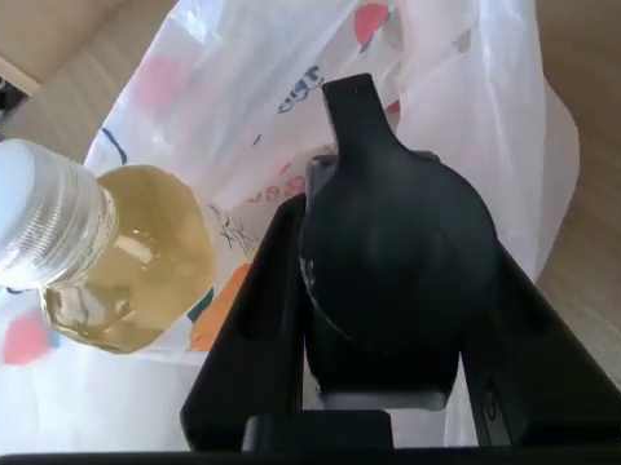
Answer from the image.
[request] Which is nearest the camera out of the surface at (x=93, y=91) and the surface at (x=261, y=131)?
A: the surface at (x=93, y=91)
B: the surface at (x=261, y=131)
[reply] B
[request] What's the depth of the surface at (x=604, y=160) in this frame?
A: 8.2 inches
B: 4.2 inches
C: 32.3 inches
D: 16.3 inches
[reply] A
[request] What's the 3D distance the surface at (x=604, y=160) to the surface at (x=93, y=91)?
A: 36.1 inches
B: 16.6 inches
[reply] B
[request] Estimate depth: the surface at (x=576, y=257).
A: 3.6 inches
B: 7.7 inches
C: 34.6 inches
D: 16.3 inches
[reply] B
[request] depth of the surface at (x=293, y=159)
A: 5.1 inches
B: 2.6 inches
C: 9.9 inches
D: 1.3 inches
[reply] C
